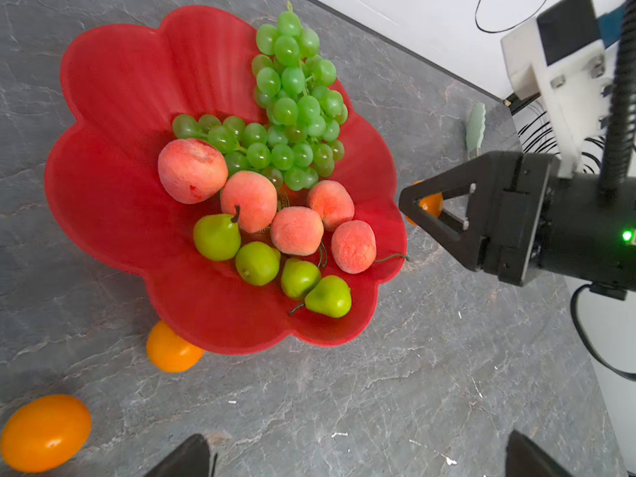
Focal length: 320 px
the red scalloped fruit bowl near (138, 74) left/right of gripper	left
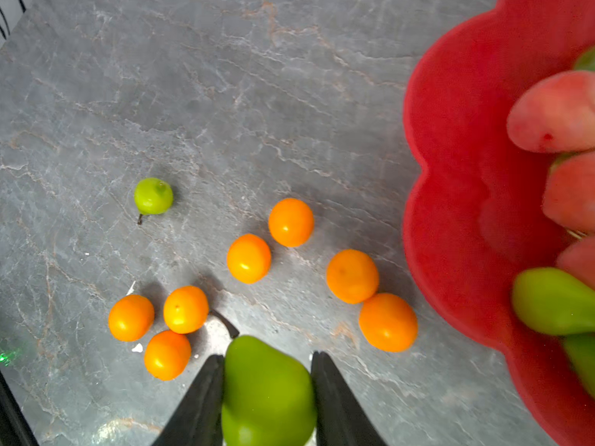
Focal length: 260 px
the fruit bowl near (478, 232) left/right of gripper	right
